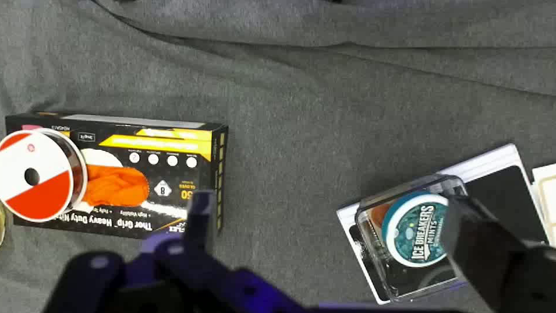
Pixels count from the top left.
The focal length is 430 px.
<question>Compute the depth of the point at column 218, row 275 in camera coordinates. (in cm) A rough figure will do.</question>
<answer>10</answer>
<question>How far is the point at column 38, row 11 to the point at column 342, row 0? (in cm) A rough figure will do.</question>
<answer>36</answer>
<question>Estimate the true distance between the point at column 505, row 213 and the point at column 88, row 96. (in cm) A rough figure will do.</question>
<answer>50</answer>
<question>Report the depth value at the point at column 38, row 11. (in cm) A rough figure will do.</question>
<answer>50</answer>
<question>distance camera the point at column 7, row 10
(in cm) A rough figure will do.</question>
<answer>51</answer>
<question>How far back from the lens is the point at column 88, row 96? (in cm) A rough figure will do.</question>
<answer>51</answer>
